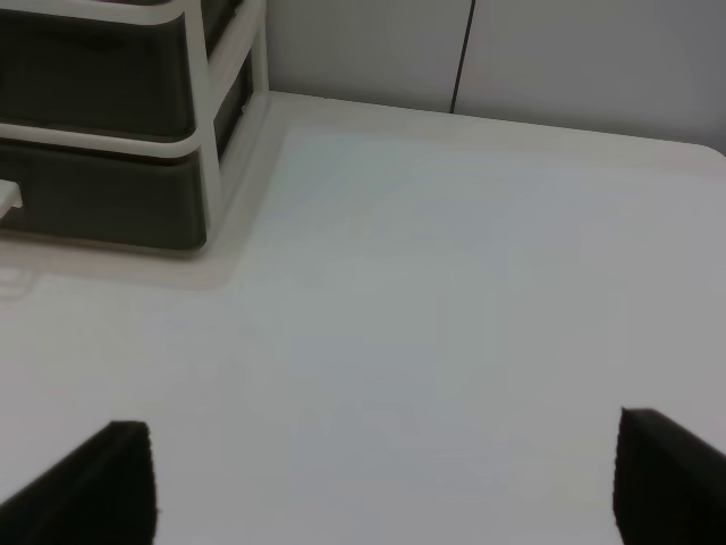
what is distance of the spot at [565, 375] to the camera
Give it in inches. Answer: around 18.2 inches
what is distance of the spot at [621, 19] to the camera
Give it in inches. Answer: around 24.3 inches
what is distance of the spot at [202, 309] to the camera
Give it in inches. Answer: around 18.7 inches
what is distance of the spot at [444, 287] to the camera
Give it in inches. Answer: around 20.0 inches
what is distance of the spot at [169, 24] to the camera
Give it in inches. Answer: around 15.6 inches
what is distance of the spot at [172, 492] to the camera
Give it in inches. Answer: around 15.2 inches
